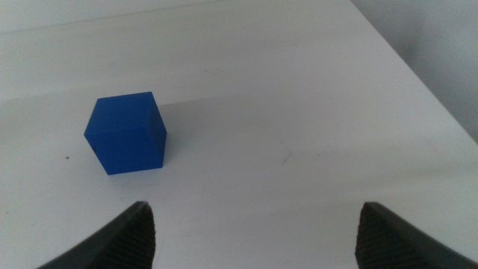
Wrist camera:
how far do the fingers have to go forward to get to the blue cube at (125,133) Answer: 0.159 m.
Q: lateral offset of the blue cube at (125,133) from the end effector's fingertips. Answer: 0.101 m to the left.
